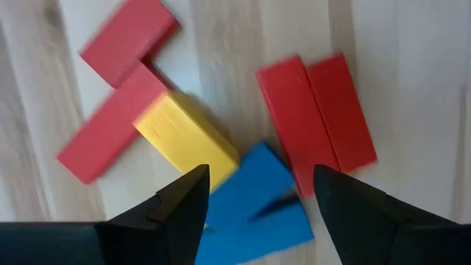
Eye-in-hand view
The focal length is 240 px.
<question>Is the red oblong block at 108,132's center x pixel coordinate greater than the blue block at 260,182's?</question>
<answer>no</answer>
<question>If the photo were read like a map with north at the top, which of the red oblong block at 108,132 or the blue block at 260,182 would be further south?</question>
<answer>the blue block</answer>
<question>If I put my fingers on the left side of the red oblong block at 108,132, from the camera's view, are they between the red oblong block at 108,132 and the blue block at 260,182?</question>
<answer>no</answer>
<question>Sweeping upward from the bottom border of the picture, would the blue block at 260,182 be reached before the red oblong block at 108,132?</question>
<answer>yes</answer>
